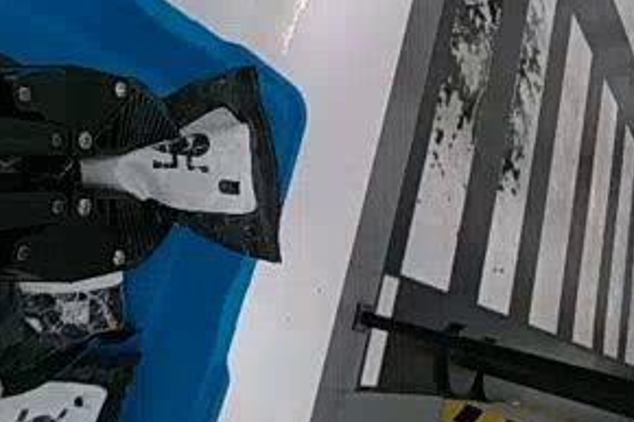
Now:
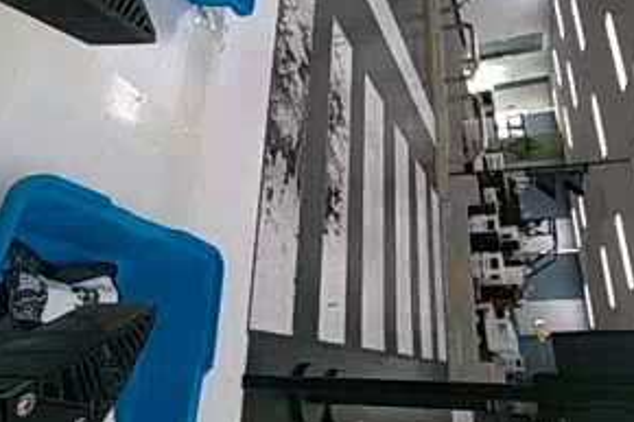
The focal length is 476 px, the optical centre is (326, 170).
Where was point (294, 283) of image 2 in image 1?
[455, 237]
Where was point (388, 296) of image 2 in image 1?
[568, 275]
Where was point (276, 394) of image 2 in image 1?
[419, 346]
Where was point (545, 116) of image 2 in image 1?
out of view
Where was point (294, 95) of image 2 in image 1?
[479, 29]
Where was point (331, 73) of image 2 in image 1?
[528, 10]
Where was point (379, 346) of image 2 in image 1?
[550, 328]
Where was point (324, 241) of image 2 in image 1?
[497, 199]
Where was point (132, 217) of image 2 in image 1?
[162, 3]
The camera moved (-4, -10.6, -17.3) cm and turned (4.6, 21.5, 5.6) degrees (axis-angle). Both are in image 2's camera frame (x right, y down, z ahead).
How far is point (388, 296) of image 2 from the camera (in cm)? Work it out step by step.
In image 1: (568, 275)
Lens distortion: small
With the camera's turn undone = (568, 275) rotated by (-4.6, -21.5, -5.6) degrees = (384, 288)
Shift in y = 288 − 296 = -8 px, too small to triangulate
Depth ≈ 401.9 cm
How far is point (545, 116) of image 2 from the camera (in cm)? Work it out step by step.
In image 1: out of view, so can't triangulate
Depth ≈ 945.3 cm
